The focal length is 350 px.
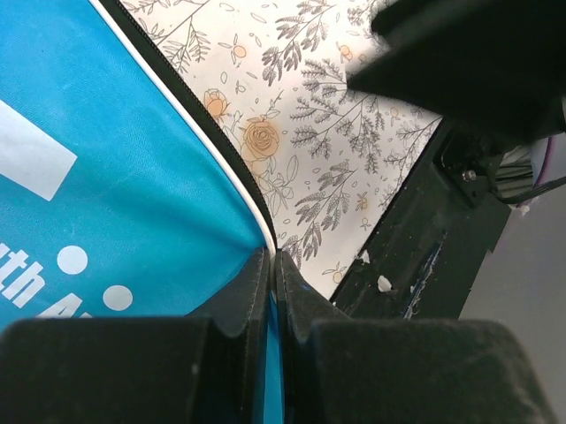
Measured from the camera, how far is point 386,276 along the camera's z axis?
283 mm

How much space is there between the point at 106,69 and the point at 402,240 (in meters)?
0.251

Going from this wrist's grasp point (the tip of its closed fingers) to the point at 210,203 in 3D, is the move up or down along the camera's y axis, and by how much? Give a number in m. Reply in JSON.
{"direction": "up", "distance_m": 0.023}

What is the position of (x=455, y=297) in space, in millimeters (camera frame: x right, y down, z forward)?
(163, 75, 313)

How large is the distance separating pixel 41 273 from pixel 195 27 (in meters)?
0.181

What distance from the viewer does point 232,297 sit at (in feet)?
0.306

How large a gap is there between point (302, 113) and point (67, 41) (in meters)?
0.164

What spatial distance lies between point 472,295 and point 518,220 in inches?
4.73

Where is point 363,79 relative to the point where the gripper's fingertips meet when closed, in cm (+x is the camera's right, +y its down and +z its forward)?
(4.0, -7.7, 0.1)

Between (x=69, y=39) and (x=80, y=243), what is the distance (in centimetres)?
8.1

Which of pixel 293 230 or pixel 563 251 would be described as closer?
pixel 293 230

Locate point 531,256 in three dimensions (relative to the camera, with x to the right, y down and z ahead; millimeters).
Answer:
(283, 46, 380)

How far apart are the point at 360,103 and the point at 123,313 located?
0.242 m

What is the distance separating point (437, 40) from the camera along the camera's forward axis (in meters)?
0.124

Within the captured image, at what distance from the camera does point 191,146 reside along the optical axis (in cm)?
13.8

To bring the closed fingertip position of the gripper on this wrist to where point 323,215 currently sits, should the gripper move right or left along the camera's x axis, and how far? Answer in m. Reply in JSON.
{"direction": "right", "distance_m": 0.036}

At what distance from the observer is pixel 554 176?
1.375 ft

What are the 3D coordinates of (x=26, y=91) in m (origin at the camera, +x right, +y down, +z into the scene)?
(-0.098, -0.049, 0.135)

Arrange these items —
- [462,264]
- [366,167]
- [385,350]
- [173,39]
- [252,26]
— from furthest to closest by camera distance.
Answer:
[462,264], [366,167], [252,26], [173,39], [385,350]

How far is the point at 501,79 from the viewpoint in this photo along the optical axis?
124mm

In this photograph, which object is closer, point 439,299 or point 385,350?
point 385,350

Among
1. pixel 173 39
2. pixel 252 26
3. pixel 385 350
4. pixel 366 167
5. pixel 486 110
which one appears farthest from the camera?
pixel 366 167

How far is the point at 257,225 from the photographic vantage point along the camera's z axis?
13.9 cm

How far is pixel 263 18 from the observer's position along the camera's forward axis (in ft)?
0.848

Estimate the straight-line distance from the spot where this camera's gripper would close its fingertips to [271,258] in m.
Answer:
0.013

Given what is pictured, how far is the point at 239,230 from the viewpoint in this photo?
0.460 feet

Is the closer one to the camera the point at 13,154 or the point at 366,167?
the point at 13,154
